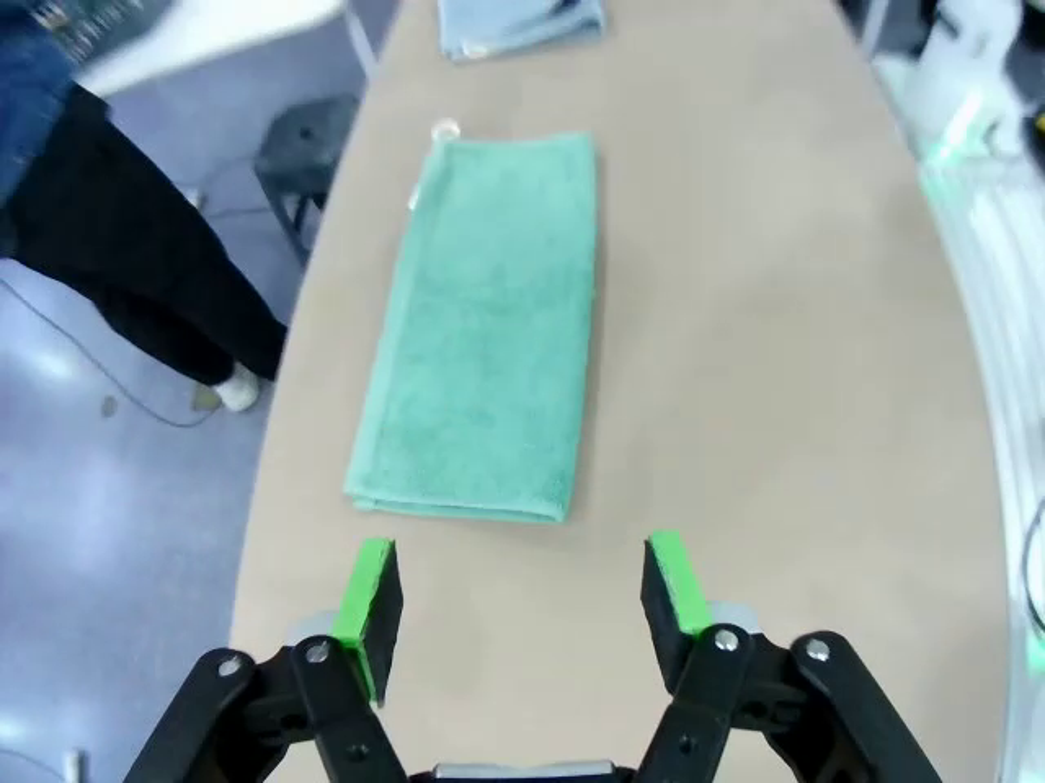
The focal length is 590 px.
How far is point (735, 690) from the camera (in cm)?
8.6
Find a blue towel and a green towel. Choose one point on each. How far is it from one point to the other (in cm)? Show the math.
Blue towel: at (520, 25), depth ≈ 59.6 cm
Green towel: at (482, 327), depth ≈ 46.7 cm
Difference across the image ≈ 38.3 cm
Depth difference = 59.6 − 46.7 = 12.9 cm
Distance = √(difference across the image² + depth difference²) = √(38.3² + 12.9²) = 40.4 cm
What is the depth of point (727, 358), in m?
0.429
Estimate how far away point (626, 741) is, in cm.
33.8
